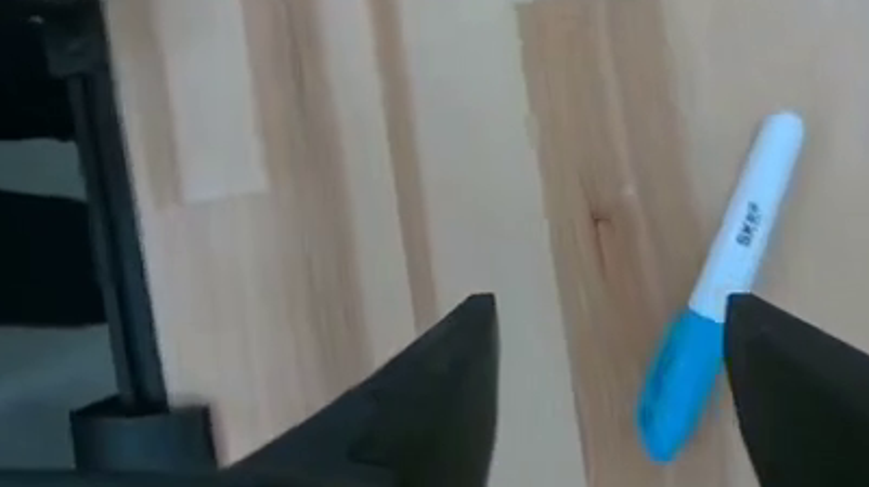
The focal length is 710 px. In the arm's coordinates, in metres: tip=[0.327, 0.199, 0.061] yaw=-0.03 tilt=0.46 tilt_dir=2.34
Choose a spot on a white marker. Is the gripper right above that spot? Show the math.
White marker: at (688, 362)
Spot straight below the gripper: (678, 260)
Error right in the picture ≈ 0.004 m
Error up in the picture ≈ -0.024 m
Picture right, in the arm's axes = (cos(yaw), sin(yaw)) = (cos(-0.03), sin(-0.03)) = (1.000, -0.030)
Picture up, in the arm's axes = (-sin(yaw), cos(yaw)) = (0.030, 1.000)
Move = error right × picture right + error up × picture up = 0.004 × (1.000, -0.030) + (-0.024) × (0.030, 1.000) = (0.003, -0.024) m
New position = tip + move = (0.327, 0.199) + (0.003, -0.024) = (0.330, 0.175) m
Length of the move = √(0.003² + (-0.024)²) = 0.024 m
Lined up (within 0.02 m)? 0.024 ≥ 0.02, so no
